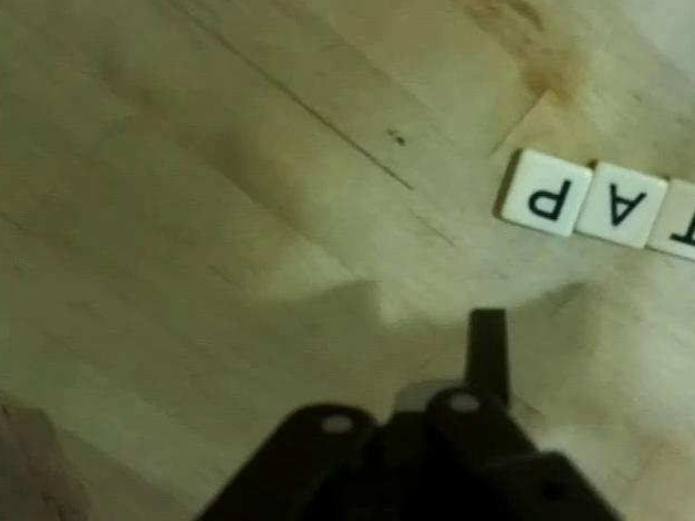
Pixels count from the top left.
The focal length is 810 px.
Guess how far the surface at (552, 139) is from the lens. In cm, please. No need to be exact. 20 centimeters
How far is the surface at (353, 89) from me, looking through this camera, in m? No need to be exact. 0.20 meters
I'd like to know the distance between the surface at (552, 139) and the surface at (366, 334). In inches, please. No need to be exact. 3 inches
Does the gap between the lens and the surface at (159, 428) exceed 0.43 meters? No
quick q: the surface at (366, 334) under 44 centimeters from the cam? Yes
